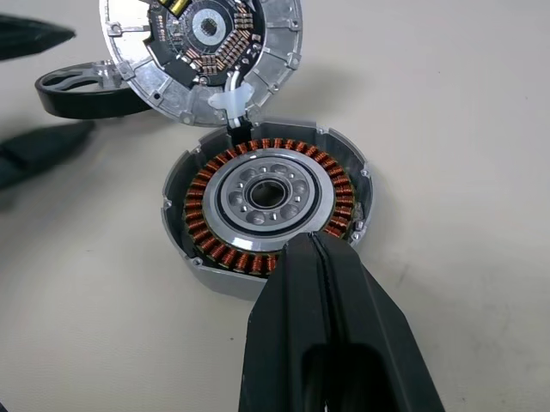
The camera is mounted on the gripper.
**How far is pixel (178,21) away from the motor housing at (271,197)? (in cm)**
9.2

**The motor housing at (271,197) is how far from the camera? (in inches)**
6.2

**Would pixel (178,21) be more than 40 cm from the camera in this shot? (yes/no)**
No.

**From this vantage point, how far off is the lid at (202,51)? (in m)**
0.162

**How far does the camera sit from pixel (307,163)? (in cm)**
16.2

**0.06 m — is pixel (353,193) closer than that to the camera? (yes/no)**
No.

